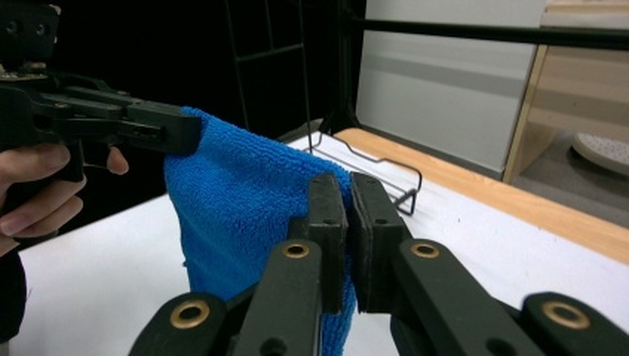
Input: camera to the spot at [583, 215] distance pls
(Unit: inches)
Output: 16.4 in.
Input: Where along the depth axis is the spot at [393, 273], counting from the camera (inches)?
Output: 2.9 in.
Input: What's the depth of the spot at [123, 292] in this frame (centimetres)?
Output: 34.2 cm.
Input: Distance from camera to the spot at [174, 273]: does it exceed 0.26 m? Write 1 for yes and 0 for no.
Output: 1
